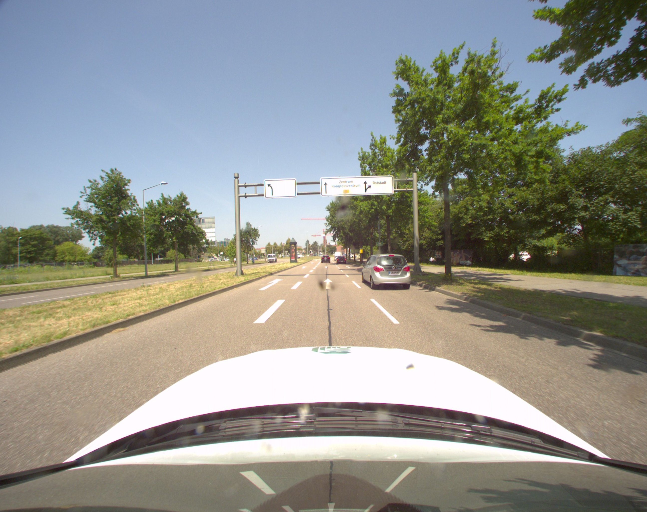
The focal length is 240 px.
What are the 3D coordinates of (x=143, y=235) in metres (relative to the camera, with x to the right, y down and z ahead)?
(-21.81, -2.21, 28.69)

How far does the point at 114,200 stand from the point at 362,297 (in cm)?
2445

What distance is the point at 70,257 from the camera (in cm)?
7599

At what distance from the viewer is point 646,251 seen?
1253 centimetres

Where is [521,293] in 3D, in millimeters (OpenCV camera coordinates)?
(6391, 1272, 7988)

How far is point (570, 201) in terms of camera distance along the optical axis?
1346 cm

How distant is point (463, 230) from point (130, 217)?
31.1 metres

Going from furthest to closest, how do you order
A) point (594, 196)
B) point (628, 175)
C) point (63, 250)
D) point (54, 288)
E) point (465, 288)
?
point (63, 250) > point (54, 288) > point (594, 196) > point (628, 175) > point (465, 288)

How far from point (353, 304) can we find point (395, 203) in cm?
1618

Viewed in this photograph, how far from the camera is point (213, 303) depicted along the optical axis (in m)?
7.93

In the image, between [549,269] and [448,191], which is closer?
[448,191]

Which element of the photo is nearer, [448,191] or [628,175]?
[448,191]

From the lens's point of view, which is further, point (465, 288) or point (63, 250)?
point (63, 250)

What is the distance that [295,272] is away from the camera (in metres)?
21.9

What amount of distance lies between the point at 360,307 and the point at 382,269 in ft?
11.2

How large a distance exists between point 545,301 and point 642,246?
39.2 feet

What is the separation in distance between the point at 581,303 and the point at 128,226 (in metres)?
31.3

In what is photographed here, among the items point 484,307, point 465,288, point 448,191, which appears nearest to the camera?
point 484,307

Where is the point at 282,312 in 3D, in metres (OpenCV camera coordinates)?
(-1.25, 1.56, 6.61)

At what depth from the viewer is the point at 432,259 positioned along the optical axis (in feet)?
101

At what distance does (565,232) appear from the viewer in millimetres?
16570

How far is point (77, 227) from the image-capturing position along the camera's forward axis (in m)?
20.8

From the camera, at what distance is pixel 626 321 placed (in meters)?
4.45
